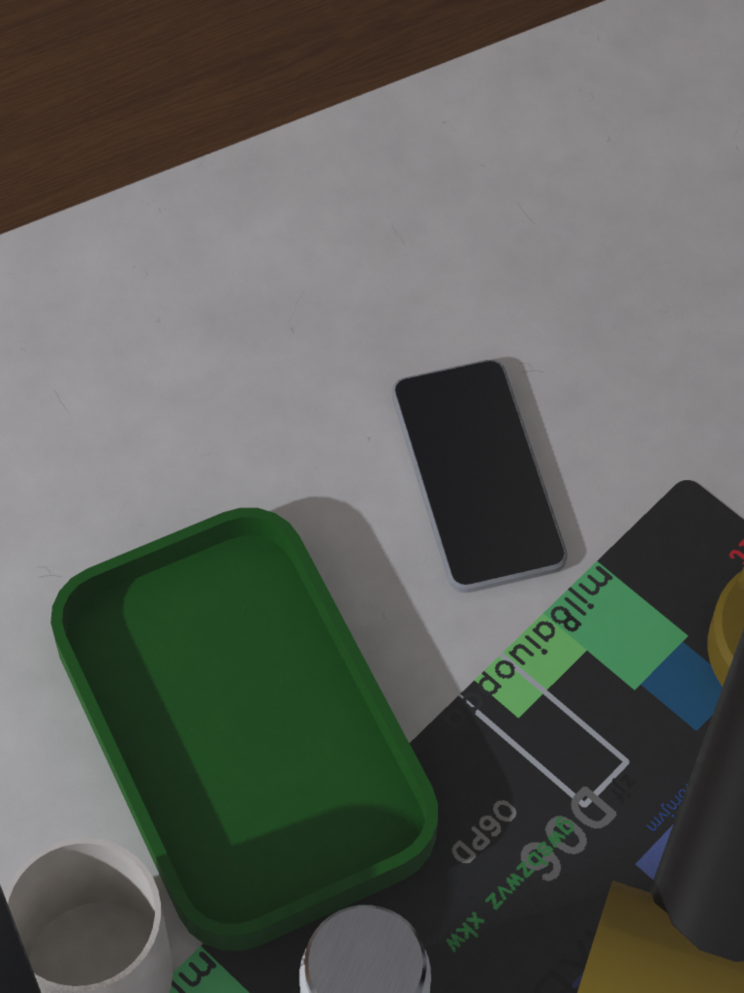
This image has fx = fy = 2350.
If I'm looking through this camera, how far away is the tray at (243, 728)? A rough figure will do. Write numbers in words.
Four feet
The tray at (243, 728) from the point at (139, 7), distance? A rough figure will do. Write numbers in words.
Four feet
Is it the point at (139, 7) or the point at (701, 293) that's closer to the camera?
The point at (701, 293)
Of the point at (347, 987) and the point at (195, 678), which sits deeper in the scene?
The point at (195, 678)
